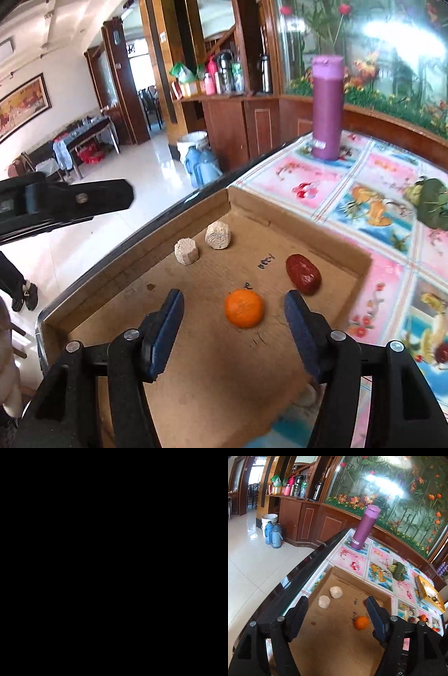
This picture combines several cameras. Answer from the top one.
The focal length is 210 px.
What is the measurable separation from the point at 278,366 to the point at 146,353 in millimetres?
126

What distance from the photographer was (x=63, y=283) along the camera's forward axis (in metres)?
1.24

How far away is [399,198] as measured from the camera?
0.27 meters

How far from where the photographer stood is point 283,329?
16.3cm

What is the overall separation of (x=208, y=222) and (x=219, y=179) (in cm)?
12.1

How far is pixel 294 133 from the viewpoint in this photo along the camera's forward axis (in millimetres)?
1271

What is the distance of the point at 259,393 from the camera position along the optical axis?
4.91 inches

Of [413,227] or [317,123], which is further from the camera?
[317,123]

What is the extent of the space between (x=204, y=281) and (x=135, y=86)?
3784 millimetres

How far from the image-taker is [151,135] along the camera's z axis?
141.34 inches

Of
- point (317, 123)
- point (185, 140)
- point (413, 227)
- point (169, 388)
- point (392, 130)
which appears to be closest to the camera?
point (169, 388)

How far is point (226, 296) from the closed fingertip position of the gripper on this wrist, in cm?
7.5

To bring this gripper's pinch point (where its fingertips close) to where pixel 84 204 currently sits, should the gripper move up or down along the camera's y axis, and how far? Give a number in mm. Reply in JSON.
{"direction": "up", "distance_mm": 55}

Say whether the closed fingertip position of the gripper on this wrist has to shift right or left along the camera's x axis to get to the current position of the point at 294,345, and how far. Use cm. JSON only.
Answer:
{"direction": "right", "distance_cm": 5.3}

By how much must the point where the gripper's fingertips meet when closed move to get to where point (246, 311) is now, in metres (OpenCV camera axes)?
(0.011, 0.025, 0.034)

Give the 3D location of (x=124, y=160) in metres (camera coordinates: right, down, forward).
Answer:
(-1.486, -0.960, 2.822)

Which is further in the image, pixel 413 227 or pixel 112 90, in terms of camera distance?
pixel 112 90

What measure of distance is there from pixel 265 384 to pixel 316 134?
0.42 metres

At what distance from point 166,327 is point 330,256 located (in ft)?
0.60

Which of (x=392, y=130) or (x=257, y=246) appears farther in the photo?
(x=392, y=130)

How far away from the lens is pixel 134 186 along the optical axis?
2099 millimetres

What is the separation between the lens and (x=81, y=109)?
11.034 ft

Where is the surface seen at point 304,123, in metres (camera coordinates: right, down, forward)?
(0.502, -0.649, 1.172)

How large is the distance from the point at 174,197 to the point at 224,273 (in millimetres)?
1628

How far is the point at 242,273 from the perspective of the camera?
0.22 meters

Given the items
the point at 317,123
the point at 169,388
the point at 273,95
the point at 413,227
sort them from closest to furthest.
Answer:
the point at 169,388
the point at 413,227
the point at 317,123
the point at 273,95

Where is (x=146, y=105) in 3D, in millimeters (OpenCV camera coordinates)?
(-1560, -2393, 3561)
